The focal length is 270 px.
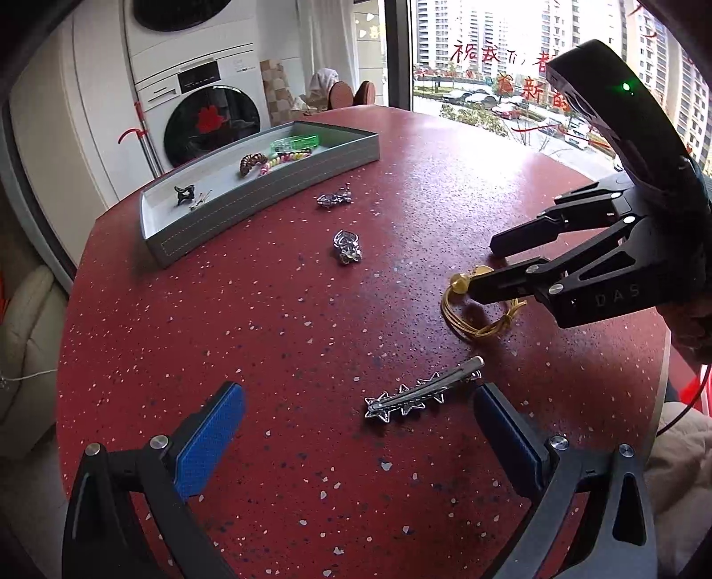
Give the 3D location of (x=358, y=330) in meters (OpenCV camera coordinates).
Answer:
(-0.001, 0.015, 0.160)

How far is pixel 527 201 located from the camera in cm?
25.3

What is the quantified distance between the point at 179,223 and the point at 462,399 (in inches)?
10.13

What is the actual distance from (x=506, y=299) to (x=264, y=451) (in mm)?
156

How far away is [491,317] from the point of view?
0.522ft

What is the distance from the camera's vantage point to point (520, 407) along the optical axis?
0.398ft

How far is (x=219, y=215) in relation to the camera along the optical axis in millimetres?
228

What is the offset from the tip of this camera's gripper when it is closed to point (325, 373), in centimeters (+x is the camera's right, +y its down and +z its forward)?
(-1.8, 0.2, 1.3)

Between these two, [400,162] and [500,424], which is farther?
[400,162]

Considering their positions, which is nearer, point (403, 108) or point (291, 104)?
point (403, 108)

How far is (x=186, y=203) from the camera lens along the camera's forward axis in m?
0.295

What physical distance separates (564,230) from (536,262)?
6.0 cm

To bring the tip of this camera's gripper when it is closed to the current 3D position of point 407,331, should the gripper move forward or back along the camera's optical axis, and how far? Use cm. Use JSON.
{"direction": "forward", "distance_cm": 2.7}

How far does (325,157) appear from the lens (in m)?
0.270

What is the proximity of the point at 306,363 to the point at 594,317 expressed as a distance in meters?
0.146

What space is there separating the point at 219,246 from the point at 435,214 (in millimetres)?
200

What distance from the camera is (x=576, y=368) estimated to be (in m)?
0.129

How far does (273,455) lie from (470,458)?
0.096 metres

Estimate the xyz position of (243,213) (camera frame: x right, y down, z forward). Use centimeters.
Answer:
(-11.4, -9.0, 24.5)

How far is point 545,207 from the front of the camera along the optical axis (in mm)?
246

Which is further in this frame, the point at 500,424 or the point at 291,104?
the point at 291,104

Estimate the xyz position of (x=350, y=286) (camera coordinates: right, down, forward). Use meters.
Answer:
(-0.005, -0.013, 0.184)

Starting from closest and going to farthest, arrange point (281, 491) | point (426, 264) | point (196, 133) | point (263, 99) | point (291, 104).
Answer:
1. point (281, 491)
2. point (426, 264)
3. point (196, 133)
4. point (263, 99)
5. point (291, 104)

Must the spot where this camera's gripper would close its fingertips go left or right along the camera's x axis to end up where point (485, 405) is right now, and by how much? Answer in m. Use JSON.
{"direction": "right", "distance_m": 0.052}

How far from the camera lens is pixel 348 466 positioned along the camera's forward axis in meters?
0.112

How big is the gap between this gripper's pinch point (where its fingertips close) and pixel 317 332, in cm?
4.3

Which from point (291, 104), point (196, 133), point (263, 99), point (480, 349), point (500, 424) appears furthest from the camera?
point (291, 104)
